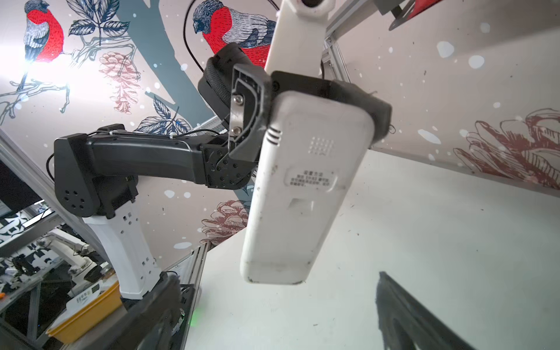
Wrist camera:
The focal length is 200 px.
Query: Which is farther from the spot the photo was taken from, the label at (311,178) or the spot at pixel (322,298)?
Result: The spot at pixel (322,298).
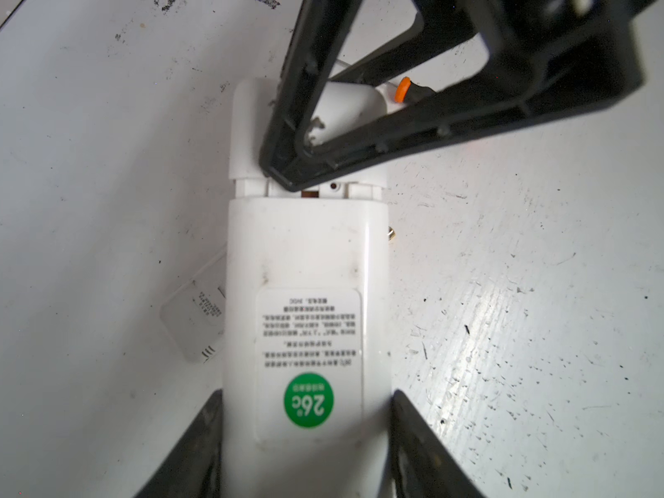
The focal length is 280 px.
Query: Which is farther from the spot the photo was taken from, the spot at pixel (590,464) or the remote at (304,258)?
Result: The spot at pixel (590,464).
